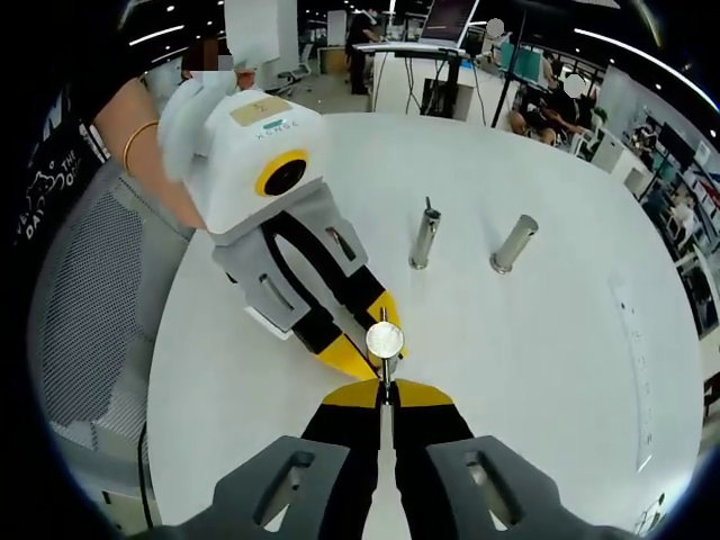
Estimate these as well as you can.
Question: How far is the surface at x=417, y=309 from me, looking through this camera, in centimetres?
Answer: 19.7 centimetres

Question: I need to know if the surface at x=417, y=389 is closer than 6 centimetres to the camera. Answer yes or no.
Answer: No

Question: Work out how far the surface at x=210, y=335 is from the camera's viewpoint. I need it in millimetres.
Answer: 173 millimetres

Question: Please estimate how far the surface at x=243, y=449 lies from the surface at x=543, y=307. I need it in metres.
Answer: 0.302 metres

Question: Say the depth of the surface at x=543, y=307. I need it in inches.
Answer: 7.9 inches

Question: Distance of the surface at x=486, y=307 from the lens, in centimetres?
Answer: 19.9 centimetres

